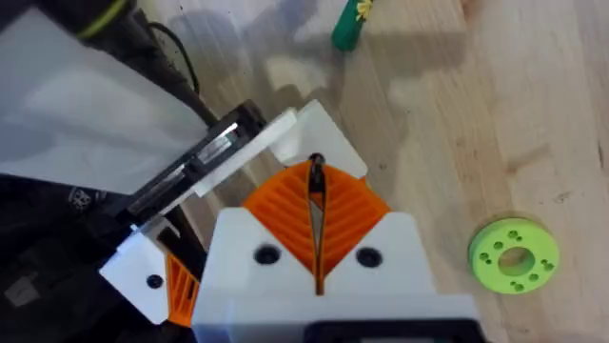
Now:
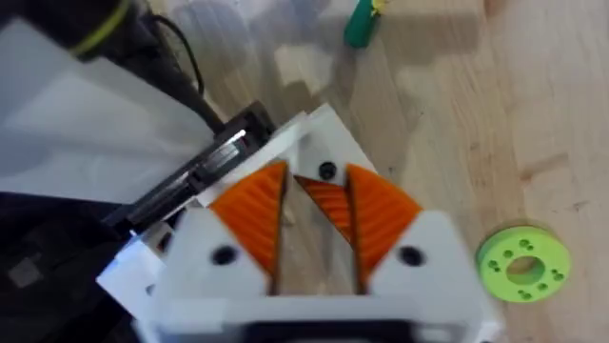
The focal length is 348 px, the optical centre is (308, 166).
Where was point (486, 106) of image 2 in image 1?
[469, 103]
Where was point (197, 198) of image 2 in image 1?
[195, 190]
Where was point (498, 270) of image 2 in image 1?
[489, 262]
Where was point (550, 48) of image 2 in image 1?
[526, 46]
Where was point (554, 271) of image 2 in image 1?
[544, 261]
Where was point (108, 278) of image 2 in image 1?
[110, 269]
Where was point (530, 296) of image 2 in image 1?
[522, 287]
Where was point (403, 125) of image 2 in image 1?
[392, 123]
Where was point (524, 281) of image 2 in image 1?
[516, 272]
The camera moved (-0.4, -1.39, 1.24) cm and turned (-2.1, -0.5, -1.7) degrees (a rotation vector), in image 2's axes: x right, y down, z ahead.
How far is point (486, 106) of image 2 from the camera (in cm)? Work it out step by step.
Same point in image 1: (469, 103)
Lens distortion: small
With the camera's turn undone = (469, 103) rotated by (2.1, 0.5, 1.7) degrees = (476, 94)
Parallax in y = 94 - 106 = -12 px
Pixels from centre = 94 - 166 = -72 px
Depth = (focal length × move down - pixels from centre × move ahead) / parallax = (348 × (-1.39) - (-72) × 1.24) / (-12) = (-483.72 - (-89.28)) / (-12) = -394.44 / (-12) = 32.9 cm
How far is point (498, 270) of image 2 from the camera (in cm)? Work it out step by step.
Same point in image 1: (489, 262)
Lens distortion: small
With the camera's turn undone = (489, 262) rotated by (2.1, 0.5, 1.7) degrees = (488, 254)
Parallax in y = 254 - 270 = -16 px
Pixels from centre = 254 - 166 = 88 px
Depth = (focal length × move down - pixels from centre × move ahead) / parallax = (348 × (-1.39) - 88 × 1.24) / (-16) = (-483.72 - 109.12) / (-16) = -592.84 / (-16) = 37.1 cm
